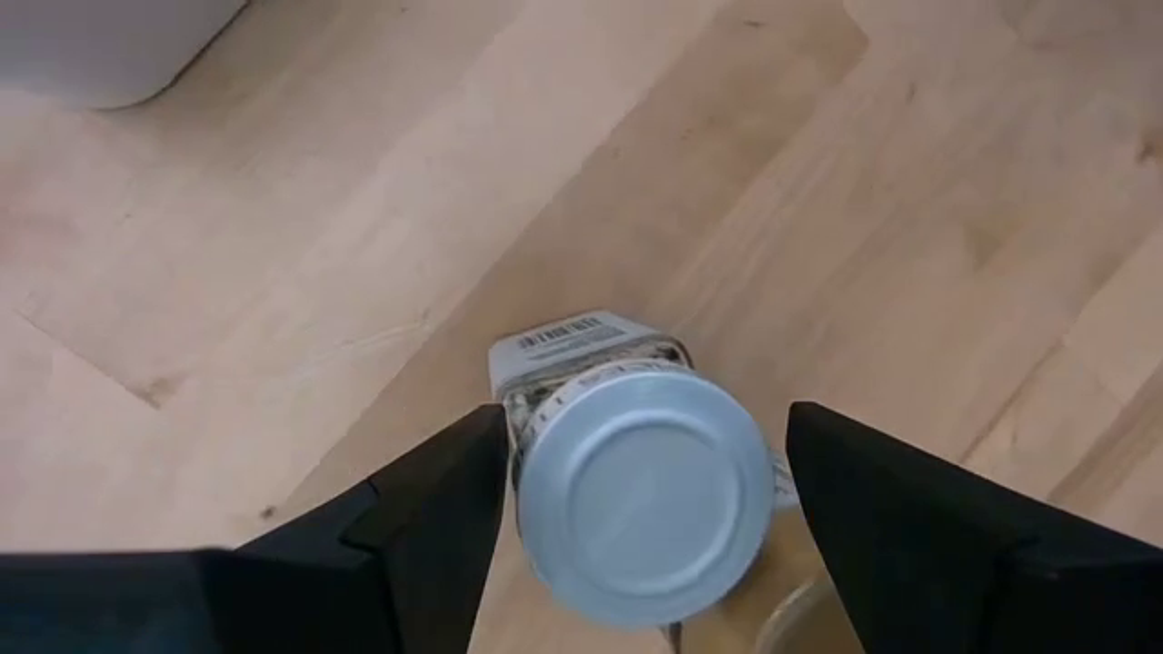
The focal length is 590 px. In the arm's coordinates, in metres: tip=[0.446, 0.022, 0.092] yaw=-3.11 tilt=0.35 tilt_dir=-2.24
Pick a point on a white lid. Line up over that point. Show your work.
White lid: pixel (647, 475)
Going straight down, the gripper lands at: (640, 435)
Gap right in the picture ≈ -0.004 m
Gap up in the picture ≈ -0.003 m
Picture right, in the arm's axes = (cos(yaw), sin(yaw)) = (cos(-3.11), sin(-3.11)) = (-1.000, -0.032)
Picture up, in the arm's axes = (-sin(yaw), cos(yaw)) = (0.032, -1.000)
Move = gap right × picture right + gap up × picture up = -0.004 × (-1.000, -0.032) + (-0.003) × (0.032, -1.000) = (0.004, 0.003) m
Target = tip + move = (0.446, 0.022) + (0.004, 0.003) = (0.450, 0.025) m
Distance to move = √(0.004² + 0.003²) = 0.005 m
Lined up before moving (within 0.02 m)? 0.005 < 0.02, so yes
